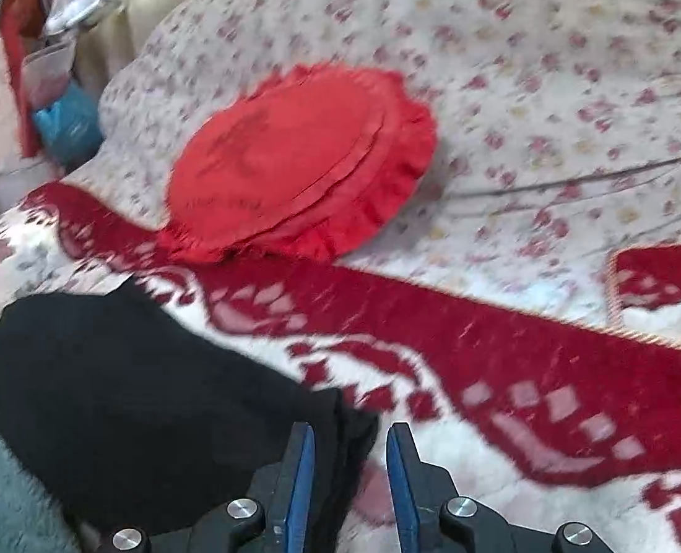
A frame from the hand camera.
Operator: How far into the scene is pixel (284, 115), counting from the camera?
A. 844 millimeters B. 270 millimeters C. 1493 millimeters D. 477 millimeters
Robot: D
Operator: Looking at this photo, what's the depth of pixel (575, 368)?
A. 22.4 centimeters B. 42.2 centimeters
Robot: A
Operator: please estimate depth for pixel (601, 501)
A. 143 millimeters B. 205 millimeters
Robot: A
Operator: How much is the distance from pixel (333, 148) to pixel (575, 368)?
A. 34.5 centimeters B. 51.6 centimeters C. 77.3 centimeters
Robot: A
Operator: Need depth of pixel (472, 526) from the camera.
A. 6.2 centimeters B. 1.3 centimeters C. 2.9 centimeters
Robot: A
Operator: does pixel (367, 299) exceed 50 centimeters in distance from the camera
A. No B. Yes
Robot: A
